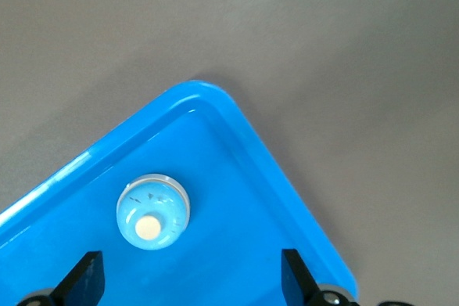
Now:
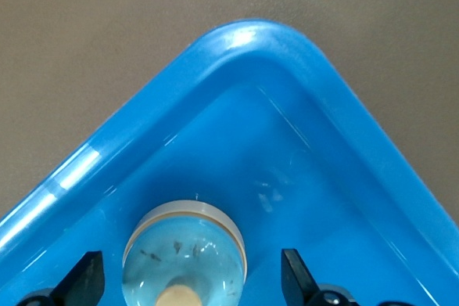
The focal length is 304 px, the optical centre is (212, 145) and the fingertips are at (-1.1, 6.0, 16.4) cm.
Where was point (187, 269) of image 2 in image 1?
[154, 209]
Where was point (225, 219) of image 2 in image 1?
[178, 185]
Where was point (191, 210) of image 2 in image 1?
[159, 179]
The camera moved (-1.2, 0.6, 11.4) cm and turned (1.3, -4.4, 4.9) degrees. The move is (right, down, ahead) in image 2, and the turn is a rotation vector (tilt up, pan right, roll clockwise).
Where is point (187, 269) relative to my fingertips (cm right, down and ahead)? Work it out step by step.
Same point in image 1: (154, 209)
Lens distortion: small
Corrected for the turn = (154, 209) rotated by (-1.3, 4.4, -4.9) degrees = (184, 219)
Shift in y = 219 - 269 = -50 px
Pixels from centre = 219 - 145 = 74 px
Depth = (focal length * move down - pixels from centre * move ahead) / shift = (304 * 0.6 - 74 * 11.4) / (-50) = (182.4 - 843.6) / (-50) = -661.2 / (-50) = 13.2 cm
Right of the camera = (x - centre x) * depth / focal length = (187 - 212) * 13.2 / 304 = -1.1 cm
Down from the camera = (y - centre y) * depth / focal length = (269 - 145) * 13.2 / 304 = 5.4 cm
Offset = (right, down, depth) - fingertips = (-1.1, 5.4, 13.2) - (-1.1, 6.0, 16.4) = (0.0, -0.6, -3.2) cm
Would the fingertips close on that exact spot? maybe
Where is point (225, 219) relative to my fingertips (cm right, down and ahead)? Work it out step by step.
Same point in image 1: (178, 185)
Lens distortion: small
Corrected for the turn = (178, 185) rotated by (-1.3, 4.4, -4.9) degrees = (205, 194)
Shift in y = 194 - 219 = -25 px
Pixels from centre = 194 - 145 = 49 px
Depth = (focal length * move down - pixels from centre * move ahead) / shift = (304 * 0.6 - 49 * 11.4) / (-25) = (182.4 - 558.6) / (-25) = -376.2 / (-25) = 15.0 cm
Right of the camera = (x - centre x) * depth / focal length = (225 - 212) * 15.0 / 304 = 0.6 cm
Down from the camera = (y - centre y) * depth / focal length = (219 - 145) * 15.0 / 304 = 3.7 cm
Offset = (right, down, depth) - fingertips = (0.6, 3.7, 15.0) - (-1.1, 6.0, 16.4) = (1.7, -2.3, -1.4) cm
Would the fingertips close on that exact spot? no
